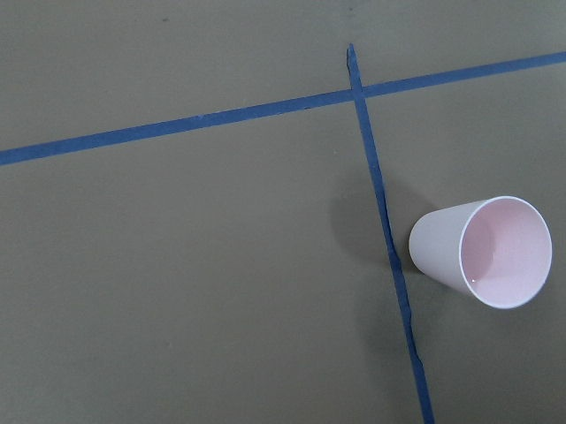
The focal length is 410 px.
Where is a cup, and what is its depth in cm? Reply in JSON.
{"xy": [486, 247], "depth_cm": 34.6}
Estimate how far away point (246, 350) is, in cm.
33.0
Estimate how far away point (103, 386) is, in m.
0.31
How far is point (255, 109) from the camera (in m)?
0.33
